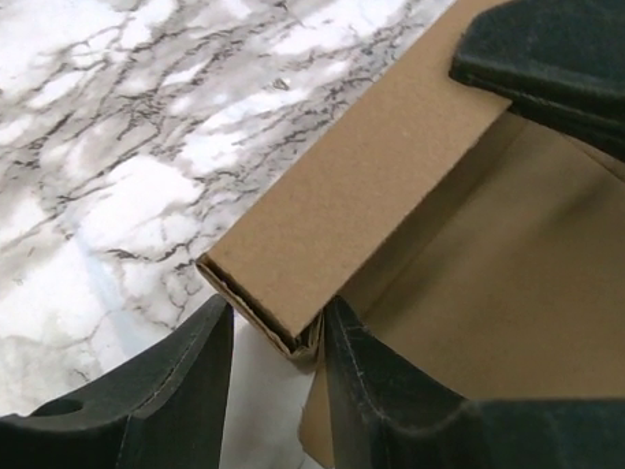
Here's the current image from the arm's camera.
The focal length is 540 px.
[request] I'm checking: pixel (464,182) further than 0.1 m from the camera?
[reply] Yes.
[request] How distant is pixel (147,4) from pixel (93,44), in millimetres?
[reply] 30 mm.
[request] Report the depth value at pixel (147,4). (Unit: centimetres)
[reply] 22.5 cm.
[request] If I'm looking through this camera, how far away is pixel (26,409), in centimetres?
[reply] 15.9 cm.
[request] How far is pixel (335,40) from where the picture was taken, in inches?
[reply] 9.0 in.
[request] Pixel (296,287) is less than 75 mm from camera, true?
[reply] No.
